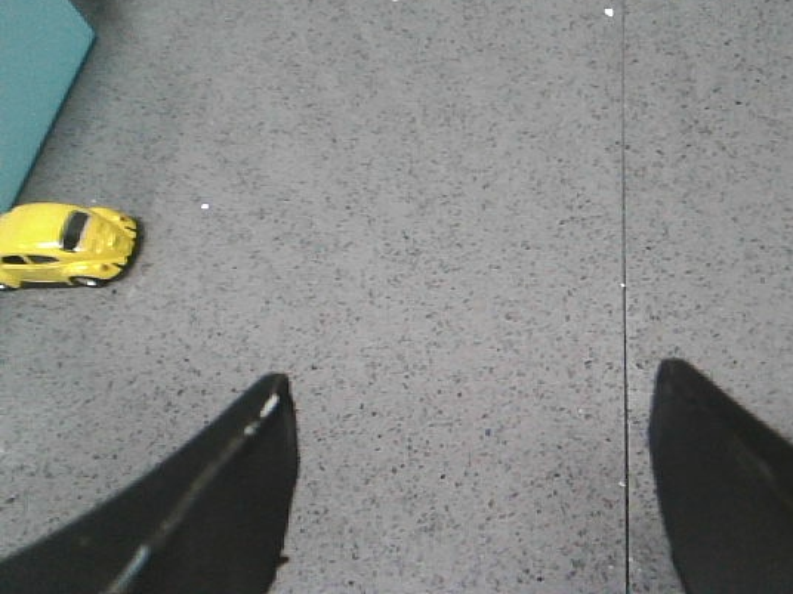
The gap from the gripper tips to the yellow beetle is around 391 millimetres.
